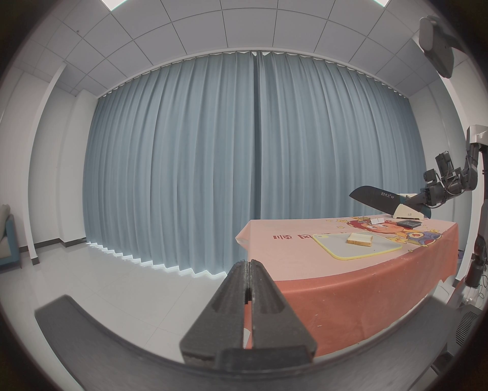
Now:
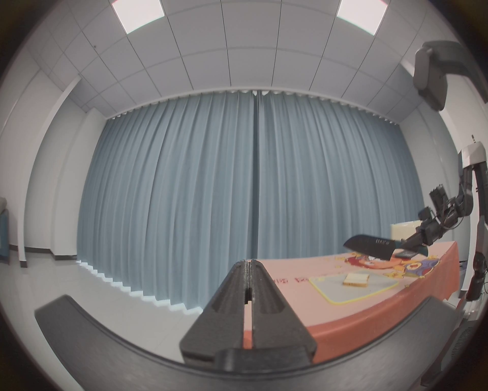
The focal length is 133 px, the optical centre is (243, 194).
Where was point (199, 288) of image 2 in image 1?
[205, 252]
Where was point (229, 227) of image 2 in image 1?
[232, 191]
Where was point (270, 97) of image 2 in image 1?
[272, 58]
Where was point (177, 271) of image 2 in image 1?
[183, 237]
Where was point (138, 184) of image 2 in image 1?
[138, 157]
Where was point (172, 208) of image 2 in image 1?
[174, 176]
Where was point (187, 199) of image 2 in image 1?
[188, 166]
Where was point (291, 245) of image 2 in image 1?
[294, 208]
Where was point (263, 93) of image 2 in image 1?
[263, 54]
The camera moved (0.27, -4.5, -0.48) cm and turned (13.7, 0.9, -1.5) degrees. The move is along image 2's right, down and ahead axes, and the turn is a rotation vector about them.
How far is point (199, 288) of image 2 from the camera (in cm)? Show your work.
In image 1: (205, 252)
Lens distortion: too large to triangulate
Depth by eye ≈ 114.6 cm
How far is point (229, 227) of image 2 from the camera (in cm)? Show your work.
In image 1: (232, 191)
Lens distortion: small
Corrected for the turn = (232, 191) rotated by (-13.7, -0.9, 1.5) degrees = (229, 223)
Disparity in y = 223 − 227 = -4 px, too small to triangulate
Depth by eye ≈ 121.9 cm
